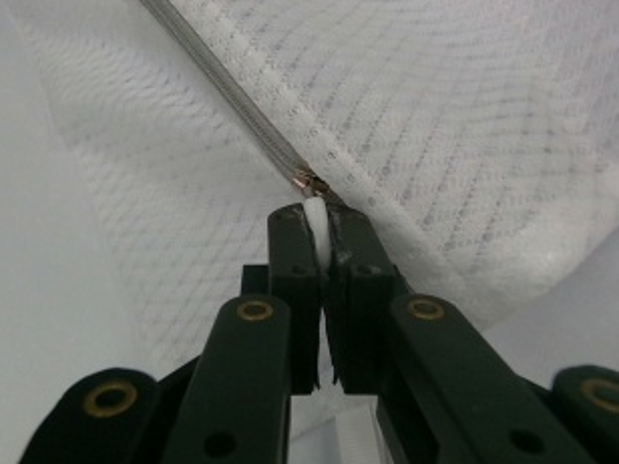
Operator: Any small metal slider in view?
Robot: yep
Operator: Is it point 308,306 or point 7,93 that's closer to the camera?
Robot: That would be point 308,306.
